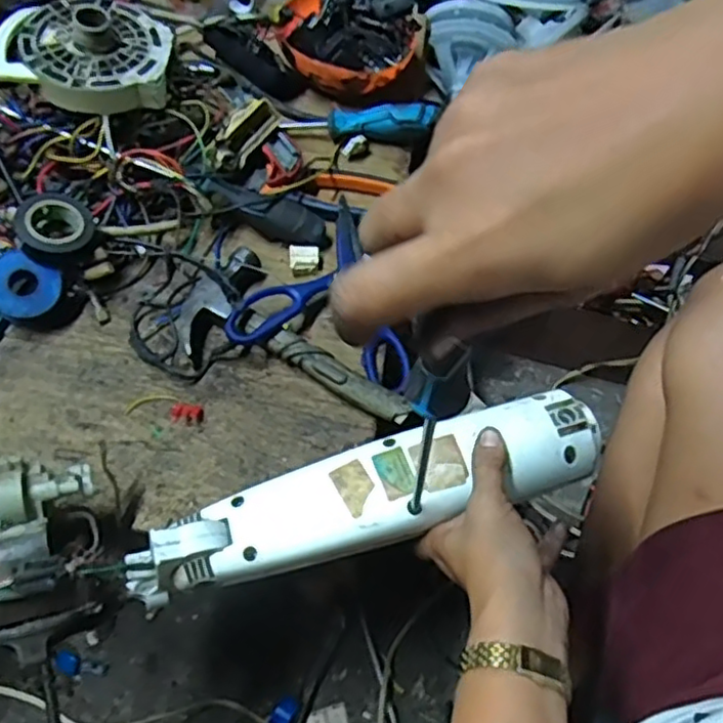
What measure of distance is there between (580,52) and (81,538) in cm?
40.0

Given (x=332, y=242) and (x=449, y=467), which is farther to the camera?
(x=332, y=242)

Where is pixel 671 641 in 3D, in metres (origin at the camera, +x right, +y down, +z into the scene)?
(0.204, 0.184, 0.450)

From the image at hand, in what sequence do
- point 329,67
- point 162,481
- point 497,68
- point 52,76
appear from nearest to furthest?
point 497,68, point 162,481, point 52,76, point 329,67

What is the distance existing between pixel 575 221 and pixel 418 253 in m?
0.044

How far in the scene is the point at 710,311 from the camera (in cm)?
52.0

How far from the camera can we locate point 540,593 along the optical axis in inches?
14.41

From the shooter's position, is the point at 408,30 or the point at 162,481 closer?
the point at 162,481

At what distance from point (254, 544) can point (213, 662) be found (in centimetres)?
38.1

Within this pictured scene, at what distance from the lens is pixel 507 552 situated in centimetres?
37.4

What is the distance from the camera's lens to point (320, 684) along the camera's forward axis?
0.723 metres

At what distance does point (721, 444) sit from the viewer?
1.614 ft

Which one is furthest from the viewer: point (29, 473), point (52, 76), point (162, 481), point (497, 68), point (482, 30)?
point (482, 30)

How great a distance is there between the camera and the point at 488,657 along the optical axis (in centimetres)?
34.0

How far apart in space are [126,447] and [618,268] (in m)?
0.407

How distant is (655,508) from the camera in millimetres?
540

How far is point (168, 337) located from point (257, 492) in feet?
0.587

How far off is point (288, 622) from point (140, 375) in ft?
1.199

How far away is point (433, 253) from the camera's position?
0.636 feet

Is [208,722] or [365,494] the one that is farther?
[208,722]

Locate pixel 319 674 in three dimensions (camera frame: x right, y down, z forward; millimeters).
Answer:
(-45, 334, 729)

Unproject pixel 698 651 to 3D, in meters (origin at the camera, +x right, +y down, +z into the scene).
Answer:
(0.218, 0.187, 0.441)

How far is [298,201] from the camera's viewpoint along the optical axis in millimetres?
620
